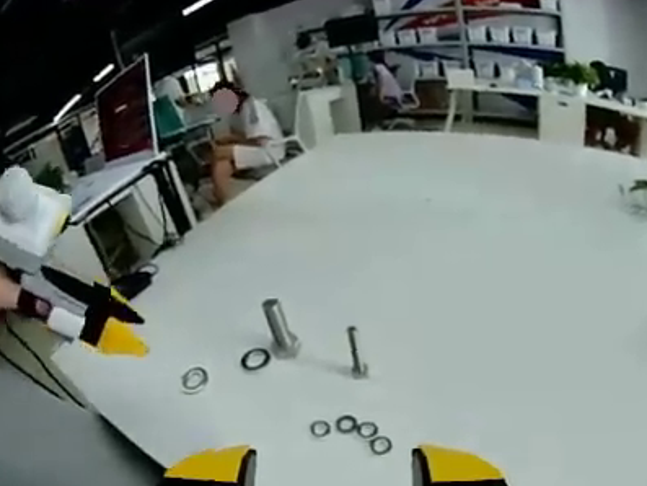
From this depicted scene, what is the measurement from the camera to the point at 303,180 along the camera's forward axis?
88.7 cm

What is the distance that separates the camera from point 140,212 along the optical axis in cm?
211.7

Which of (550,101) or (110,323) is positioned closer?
(110,323)

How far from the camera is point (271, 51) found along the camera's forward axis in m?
5.19

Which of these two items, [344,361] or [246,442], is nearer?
[246,442]

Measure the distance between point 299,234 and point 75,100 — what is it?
5.87 m

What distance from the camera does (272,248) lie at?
23.15 inches

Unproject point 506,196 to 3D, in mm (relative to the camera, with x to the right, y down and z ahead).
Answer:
(358, -103, 613)

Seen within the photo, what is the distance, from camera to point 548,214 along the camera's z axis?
20.92 inches

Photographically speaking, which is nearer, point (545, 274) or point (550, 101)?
point (545, 274)

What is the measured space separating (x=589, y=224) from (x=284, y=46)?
585.7 cm

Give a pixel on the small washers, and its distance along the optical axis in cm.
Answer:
[349, 429], 26.9 cm

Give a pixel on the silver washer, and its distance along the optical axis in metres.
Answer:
[194,379], 0.355 metres

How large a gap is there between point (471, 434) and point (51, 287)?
383mm

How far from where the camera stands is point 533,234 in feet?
1.59

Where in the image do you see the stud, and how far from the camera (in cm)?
(279, 330), 35.0 cm

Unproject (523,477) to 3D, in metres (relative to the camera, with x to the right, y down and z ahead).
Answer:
(0.161, 0.175, 0.190)

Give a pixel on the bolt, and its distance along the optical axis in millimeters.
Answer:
(357, 362), 315 millimeters

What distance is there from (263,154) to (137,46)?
130.58 inches

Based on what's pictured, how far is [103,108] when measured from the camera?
0.82m

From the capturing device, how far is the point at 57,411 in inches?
11.31
